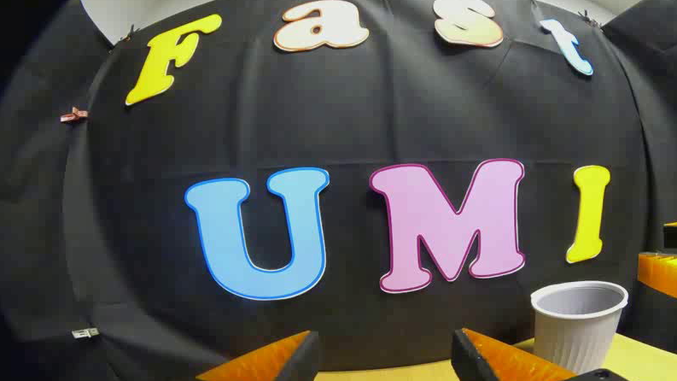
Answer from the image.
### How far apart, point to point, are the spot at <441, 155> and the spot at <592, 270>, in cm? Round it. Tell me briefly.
A string stretched from the spot at <441, 155> to the spot at <592, 270> would measure 60 cm.

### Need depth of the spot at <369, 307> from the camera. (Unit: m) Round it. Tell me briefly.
Looking through the camera, the spot at <369, 307> is about 0.53 m away.

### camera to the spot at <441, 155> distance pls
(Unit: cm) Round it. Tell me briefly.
The spot at <441, 155> has a depth from the camera of 52 cm.

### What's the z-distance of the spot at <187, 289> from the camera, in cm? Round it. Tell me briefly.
From the viewpoint of this photo, the spot at <187, 289> is 54 cm away.

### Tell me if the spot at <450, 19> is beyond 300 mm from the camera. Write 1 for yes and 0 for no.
1

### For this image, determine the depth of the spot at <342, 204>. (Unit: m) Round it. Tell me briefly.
The depth of the spot at <342, 204> is 0.53 m.

